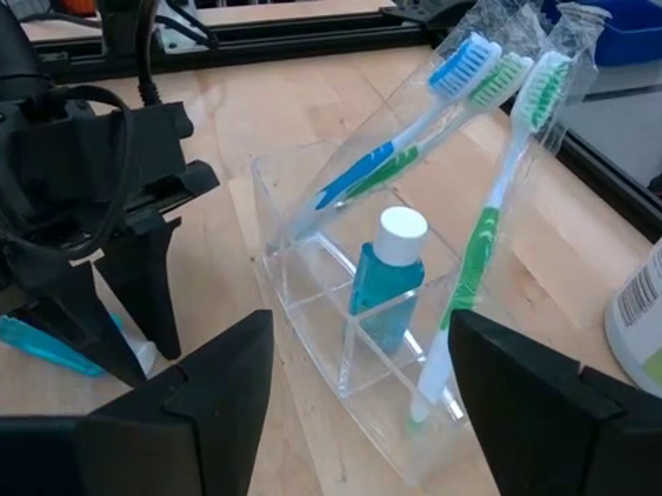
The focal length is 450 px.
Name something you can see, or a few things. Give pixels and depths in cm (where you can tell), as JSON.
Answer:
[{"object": "blue white-capped tube", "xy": [388, 274], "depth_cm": 22.0}, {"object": "clear plastic cup", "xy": [320, 283]}]

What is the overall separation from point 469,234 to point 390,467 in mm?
187

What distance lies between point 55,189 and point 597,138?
2.263 m

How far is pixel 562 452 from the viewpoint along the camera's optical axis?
0.065 meters

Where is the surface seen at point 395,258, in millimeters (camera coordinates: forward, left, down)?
(213, -30, 5)

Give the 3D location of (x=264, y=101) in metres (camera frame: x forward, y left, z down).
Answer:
(0.462, 0.070, -0.153)

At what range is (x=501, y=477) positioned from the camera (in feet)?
0.273

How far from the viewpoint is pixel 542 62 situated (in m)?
0.170

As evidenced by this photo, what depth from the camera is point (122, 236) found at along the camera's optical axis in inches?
9.36

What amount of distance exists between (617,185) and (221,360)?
1.300 feet

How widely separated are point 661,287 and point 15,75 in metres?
0.337

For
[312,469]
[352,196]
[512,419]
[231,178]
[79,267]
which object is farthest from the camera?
[231,178]

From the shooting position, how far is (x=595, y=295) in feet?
1.017

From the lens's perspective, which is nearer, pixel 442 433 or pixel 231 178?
pixel 442 433

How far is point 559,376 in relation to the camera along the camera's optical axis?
71 mm

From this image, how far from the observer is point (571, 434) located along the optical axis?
0.208 ft

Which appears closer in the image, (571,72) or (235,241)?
(571,72)

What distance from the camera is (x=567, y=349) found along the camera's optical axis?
279 mm
